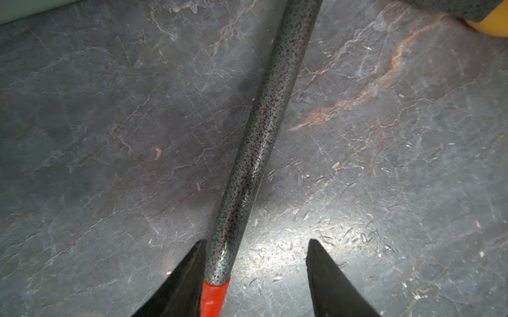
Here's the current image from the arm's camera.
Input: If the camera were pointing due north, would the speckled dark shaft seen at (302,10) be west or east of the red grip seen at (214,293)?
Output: east
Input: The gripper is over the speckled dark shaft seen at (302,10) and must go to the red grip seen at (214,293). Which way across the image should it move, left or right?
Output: left
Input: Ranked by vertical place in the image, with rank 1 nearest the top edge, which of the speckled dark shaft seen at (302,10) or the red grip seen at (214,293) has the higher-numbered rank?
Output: the red grip
